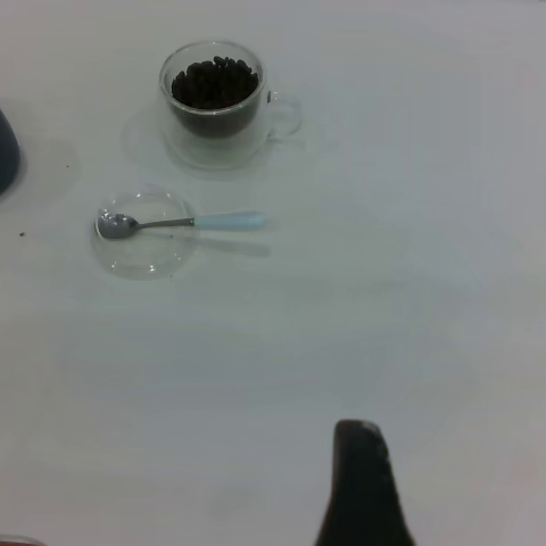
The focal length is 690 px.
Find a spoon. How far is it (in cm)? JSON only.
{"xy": [112, 226], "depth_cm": 58.6}
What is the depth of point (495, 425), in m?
0.49
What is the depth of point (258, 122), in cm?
64.7
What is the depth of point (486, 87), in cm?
65.8
